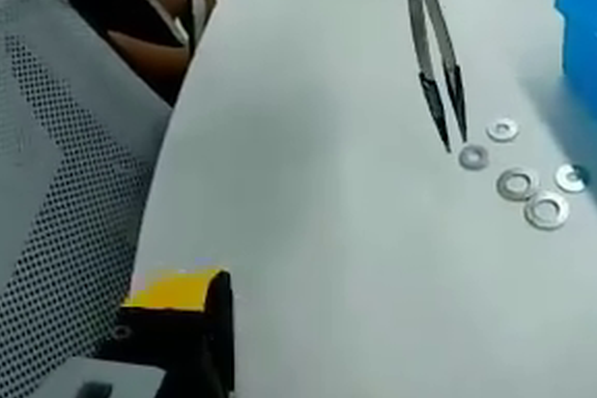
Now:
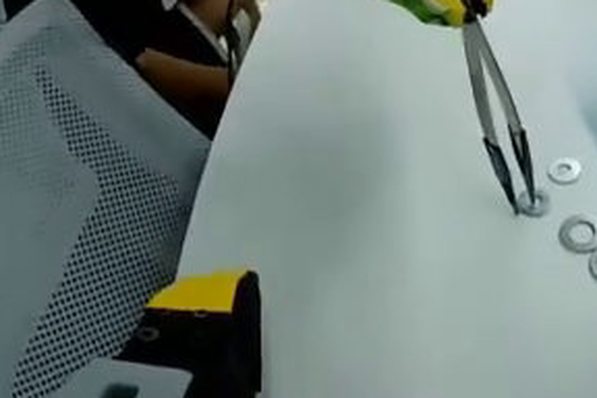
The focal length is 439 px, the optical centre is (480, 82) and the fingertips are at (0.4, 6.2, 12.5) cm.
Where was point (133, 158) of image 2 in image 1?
[97, 123]
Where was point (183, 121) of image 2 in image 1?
[145, 86]
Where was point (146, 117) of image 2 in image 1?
[110, 81]
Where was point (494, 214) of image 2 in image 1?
[434, 169]
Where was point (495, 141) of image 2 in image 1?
[430, 75]
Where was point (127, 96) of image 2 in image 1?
[93, 61]
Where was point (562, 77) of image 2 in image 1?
[502, 49]
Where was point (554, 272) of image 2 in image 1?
[492, 221]
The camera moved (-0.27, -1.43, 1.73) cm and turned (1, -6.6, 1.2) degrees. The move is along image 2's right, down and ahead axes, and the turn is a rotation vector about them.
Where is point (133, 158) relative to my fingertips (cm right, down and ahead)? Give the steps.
Match in image 1: (97, 123)
Lens distortion: too large to triangulate
Depth by eye: about 20.8 cm
Right of the camera: about -21.6 cm
Down from the camera: about 4.7 cm
Offset = (right, down, depth) - fingertips = (-21.6, 4.7, 20.8) - (0.4, 6.2, 12.5) = (-22.0, -1.5, 8.3) cm
Between the fingers? no
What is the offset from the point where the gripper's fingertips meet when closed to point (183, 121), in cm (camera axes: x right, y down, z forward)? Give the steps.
Match in image 1: (145, 86)
Lens distortion: too large to triangulate
Depth by eye: about 25.2 cm
Right of the camera: about -20.5 cm
Down from the camera: about 2.7 cm
Offset = (right, down, depth) - fingertips = (-20.5, 2.7, 25.2) - (0.4, 6.2, 12.5) = (-20.9, -3.5, 12.7) cm
Between the fingers? no
